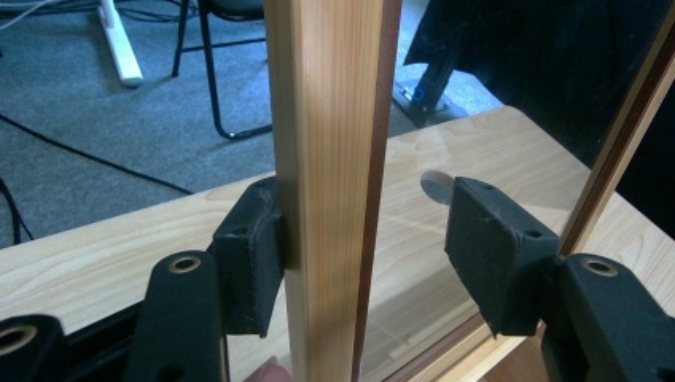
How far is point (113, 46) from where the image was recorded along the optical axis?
4.083 feet

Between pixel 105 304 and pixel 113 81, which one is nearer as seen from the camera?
pixel 105 304

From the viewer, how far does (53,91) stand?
1.11 m

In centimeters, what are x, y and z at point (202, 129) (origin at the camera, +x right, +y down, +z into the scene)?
(-44.9, -20.6, 115.0)

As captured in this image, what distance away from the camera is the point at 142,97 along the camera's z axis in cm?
117.6

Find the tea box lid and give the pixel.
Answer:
(327, 159)

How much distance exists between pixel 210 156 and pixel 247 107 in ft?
0.91

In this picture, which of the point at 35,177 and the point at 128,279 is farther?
the point at 35,177

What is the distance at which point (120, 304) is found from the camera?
0.24m

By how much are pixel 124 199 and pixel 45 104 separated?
0.46 meters

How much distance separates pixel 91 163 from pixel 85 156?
29 millimetres

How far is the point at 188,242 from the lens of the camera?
278mm

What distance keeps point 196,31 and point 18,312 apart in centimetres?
146.6

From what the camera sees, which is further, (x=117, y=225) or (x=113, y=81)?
(x=113, y=81)

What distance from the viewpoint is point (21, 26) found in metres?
1.25

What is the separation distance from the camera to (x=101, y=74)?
120.0cm

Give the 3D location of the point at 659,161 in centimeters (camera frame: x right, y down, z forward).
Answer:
(80.4, -7.5, 85.7)

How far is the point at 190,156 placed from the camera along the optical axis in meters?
1.07
